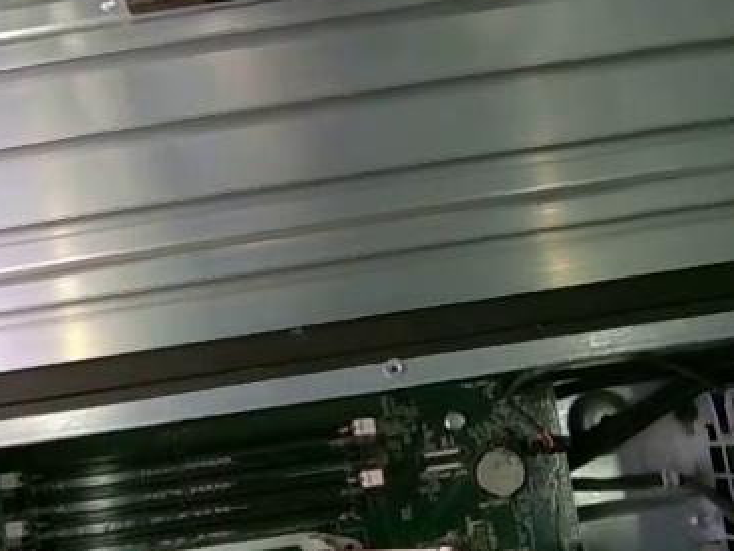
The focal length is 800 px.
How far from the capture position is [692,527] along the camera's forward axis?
35.2cm

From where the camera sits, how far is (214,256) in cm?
38.1

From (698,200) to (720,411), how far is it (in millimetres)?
111

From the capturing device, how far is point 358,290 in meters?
0.383

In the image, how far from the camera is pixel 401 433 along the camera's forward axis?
338 mm

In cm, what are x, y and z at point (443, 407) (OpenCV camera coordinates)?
(3.2, 5.7, 34.2)

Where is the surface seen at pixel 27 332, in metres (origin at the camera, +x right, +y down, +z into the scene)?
(-0.163, 0.027, 0.368)

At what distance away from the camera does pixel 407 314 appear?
19.7 centimetres

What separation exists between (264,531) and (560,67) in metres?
0.261

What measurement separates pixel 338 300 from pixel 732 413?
0.173 m

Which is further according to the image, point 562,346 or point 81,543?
point 81,543

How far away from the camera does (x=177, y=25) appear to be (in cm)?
40.2

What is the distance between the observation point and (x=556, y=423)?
13.51 inches

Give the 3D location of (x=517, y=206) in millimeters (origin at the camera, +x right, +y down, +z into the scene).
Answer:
(71, -32, 396)

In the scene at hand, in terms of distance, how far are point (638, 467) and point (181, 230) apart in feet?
0.775

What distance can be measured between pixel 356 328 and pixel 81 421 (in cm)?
7.1

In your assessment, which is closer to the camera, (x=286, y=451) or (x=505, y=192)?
(x=286, y=451)

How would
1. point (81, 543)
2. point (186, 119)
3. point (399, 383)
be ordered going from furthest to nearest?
point (186, 119) > point (81, 543) > point (399, 383)

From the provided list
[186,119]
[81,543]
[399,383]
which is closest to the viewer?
[399,383]

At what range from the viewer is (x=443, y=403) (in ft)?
1.125

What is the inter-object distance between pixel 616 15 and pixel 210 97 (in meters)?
0.201

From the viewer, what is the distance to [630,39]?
0.415m
